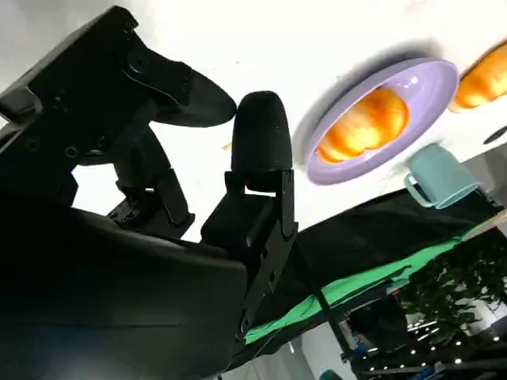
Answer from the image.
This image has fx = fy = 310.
Operator: How much jaw opening does the mug require?
Robot: approximately 0.093 meters
Operator: which one is more distant the mug or the roll
Robot: the mug
Operator: How far does the mug near (440,179) sit from the roll near (364,123)?
Robot: approximately 0.287 meters
